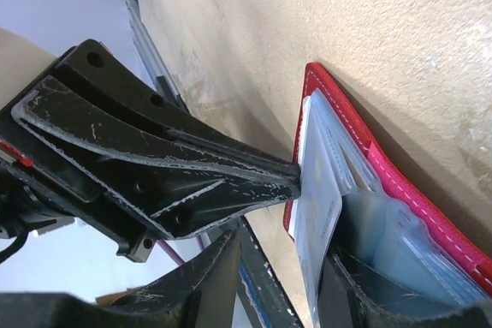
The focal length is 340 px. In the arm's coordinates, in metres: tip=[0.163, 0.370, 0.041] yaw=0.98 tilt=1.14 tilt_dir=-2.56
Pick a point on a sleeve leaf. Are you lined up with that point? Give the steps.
Sleeve leaf: pixel (318, 207)
Going straight down, the gripper lands at: (306, 227)
Offset right in the image ≈ 0.012 m
Offset up in the image ≈ 0.018 m
Image right, in the arm's axes = (cos(yaw), sin(yaw)) = (cos(0.98), sin(0.98)) = (0.557, 0.830)
Image up, in the arm's axes = (-sin(yaw), cos(yaw)) = (-0.830, 0.557)
Move = offset right · image right + offset up · image up = 0.012 · (0.557, 0.830) + 0.018 · (-0.830, 0.557) = (-0.008, 0.020) m
Target = tip + move = (0.163, 0.370) + (-0.008, 0.020) = (0.155, 0.390) m
Distance to move = √((-0.008)² + 0.020²) = 0.022 m
Lined up (within 0.02 m)? 0.022 ≥ 0.02, so no
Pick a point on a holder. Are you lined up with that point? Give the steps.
Holder: pixel (407, 199)
Going straight down, the gripper lands at: (306, 227)
Offset right in the image ≈ 0.048 m
Offset up in the image ≈ 0.038 m
Image right, in the arm's axes = (cos(yaw), sin(yaw)) = (cos(0.98), sin(0.98)) = (0.557, 0.830)
Image up, in the arm's axes = (-sin(yaw), cos(yaw)) = (-0.830, 0.557)
Move = offset right · image right + offset up · image up = 0.048 · (0.557, 0.830) + 0.038 · (-0.830, 0.557) = (-0.005, 0.061) m
Target = tip + move = (0.163, 0.370) + (-0.005, 0.061) = (0.158, 0.431) m
Distance to move = √((-0.005)² + 0.061²) = 0.061 m
Lined up (within 0.02 m)? 0.061 ≥ 0.02, so no
